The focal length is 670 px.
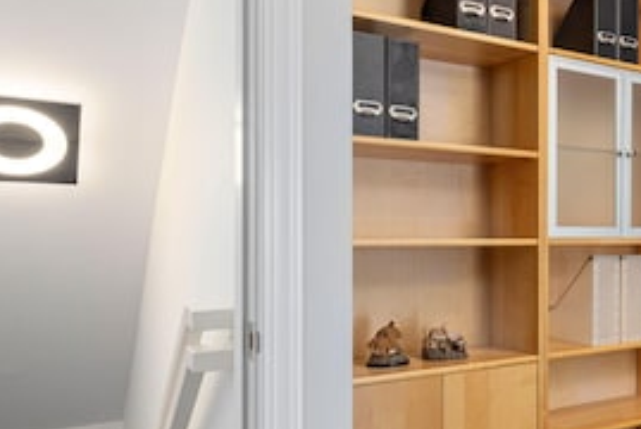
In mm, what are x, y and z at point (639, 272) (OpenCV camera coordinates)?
(1239, 223, 2405)

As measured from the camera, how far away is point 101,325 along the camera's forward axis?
3.60 m

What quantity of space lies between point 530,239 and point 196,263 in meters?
1.11

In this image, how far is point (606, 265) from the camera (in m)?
2.36

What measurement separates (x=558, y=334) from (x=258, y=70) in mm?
1667

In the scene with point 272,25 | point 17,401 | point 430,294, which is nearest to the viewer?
point 272,25

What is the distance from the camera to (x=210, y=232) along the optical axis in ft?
7.09

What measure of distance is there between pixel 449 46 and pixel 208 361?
4.14 feet

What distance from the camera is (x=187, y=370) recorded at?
2.10m

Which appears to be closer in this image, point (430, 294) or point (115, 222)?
point (430, 294)

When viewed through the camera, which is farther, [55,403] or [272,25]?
[55,403]

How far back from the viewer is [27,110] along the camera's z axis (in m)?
2.70

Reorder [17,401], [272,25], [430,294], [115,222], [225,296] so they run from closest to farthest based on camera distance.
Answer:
[272,25], [225,296], [430,294], [115,222], [17,401]

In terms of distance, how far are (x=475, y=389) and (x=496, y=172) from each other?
0.82 metres

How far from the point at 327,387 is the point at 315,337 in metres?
0.11

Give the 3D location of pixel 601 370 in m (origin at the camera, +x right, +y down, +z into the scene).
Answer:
(1.19, 0.66, 2.62)

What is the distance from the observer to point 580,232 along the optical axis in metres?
2.24

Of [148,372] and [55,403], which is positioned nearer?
[148,372]

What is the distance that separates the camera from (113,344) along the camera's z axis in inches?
147

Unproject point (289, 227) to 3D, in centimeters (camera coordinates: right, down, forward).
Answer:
(-5, 3, 135)

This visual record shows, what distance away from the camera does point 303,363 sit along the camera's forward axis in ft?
4.45

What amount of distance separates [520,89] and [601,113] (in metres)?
0.34

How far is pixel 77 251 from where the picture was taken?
3.20m
